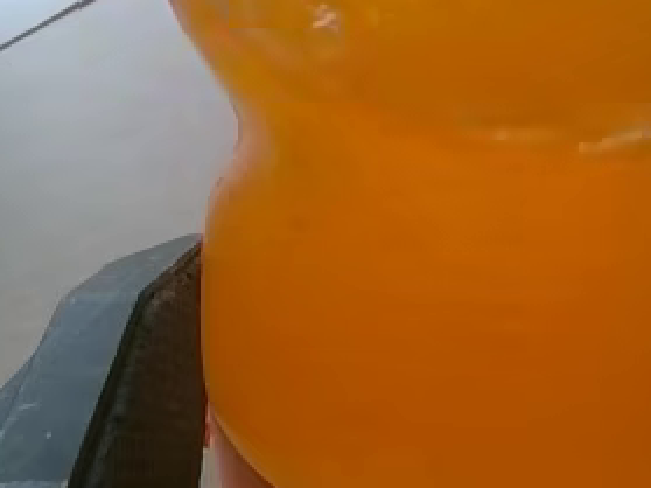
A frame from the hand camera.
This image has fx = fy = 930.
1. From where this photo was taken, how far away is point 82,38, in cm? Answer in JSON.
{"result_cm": 26}
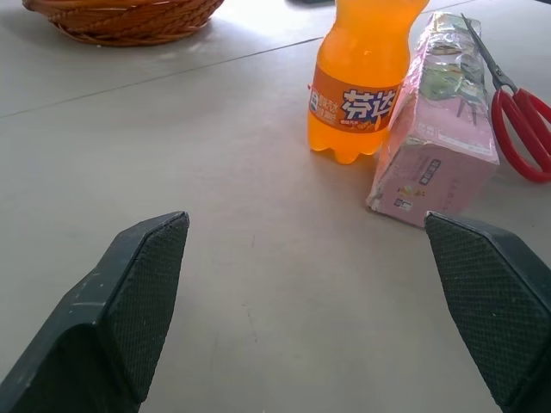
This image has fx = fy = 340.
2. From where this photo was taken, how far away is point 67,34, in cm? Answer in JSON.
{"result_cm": 34}
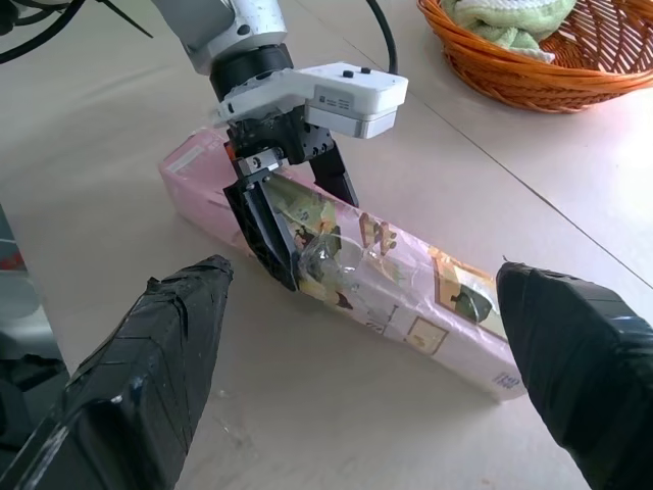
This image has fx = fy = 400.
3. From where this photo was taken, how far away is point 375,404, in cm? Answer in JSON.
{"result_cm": 24}
